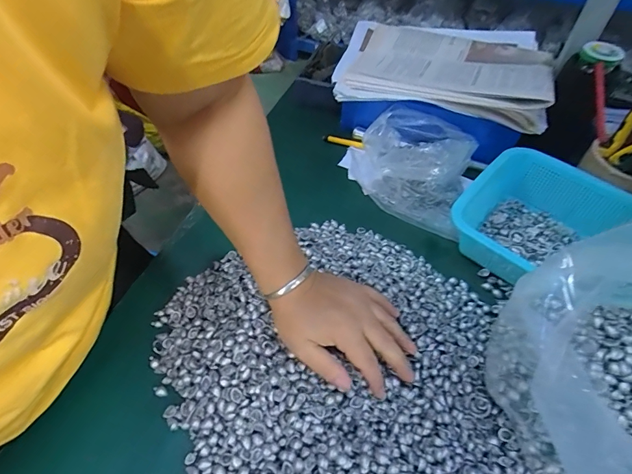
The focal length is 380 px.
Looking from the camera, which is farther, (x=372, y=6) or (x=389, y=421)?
(x=372, y=6)

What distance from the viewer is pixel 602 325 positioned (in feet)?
1.08

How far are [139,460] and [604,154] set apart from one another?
609 mm

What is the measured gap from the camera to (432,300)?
420 millimetres

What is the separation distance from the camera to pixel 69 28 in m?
0.14

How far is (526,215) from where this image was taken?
519 millimetres

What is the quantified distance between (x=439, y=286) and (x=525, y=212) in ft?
0.62

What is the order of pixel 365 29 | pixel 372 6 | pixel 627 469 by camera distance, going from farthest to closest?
pixel 372 6 > pixel 365 29 > pixel 627 469

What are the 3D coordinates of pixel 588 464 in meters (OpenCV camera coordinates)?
(0.206, 0.172, 0.287)

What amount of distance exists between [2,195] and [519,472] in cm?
39.4

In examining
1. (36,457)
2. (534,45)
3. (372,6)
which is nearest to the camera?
(36,457)

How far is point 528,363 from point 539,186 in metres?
0.29

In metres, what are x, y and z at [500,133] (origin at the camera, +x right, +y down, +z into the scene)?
(0.257, -0.145, 0.530)

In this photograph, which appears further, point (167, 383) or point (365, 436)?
point (167, 383)

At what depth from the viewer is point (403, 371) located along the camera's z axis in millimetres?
360

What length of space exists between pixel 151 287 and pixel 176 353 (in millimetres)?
101

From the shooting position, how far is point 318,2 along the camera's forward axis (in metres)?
2.46

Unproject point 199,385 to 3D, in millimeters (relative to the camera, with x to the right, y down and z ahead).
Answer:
(-113, 144, 369)

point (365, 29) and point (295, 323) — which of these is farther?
point (365, 29)

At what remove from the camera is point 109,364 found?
40.4 cm

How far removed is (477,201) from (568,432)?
0.28 m

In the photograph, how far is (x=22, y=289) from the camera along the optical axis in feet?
0.60

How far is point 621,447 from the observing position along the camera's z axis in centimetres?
28.8
